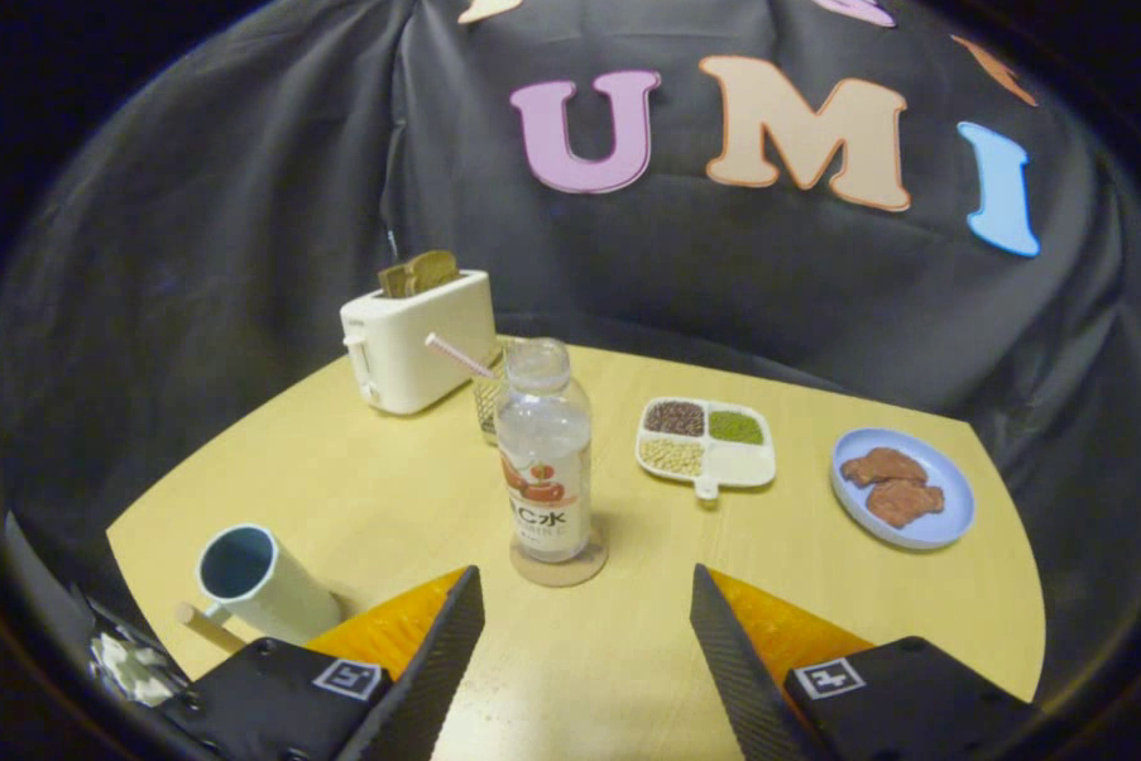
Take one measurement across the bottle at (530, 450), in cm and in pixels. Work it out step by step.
True span ≈ 5.8 cm
Edge pixels: (498, 450), (590, 450)
Span in the image = 590 - 498 = 92 px
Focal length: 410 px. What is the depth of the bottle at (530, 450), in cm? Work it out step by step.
Distance from the camera = focal length * true span / span in the image = 410 * 5.8 / 92 = 25.8 cm
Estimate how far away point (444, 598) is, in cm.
11.3
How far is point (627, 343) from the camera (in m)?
0.831
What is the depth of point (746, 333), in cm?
70.0
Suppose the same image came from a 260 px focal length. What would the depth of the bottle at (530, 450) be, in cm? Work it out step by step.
Distance from the camera = focal length * true span / span in the image = 260 * 5.8 / 92 = 16.4 cm
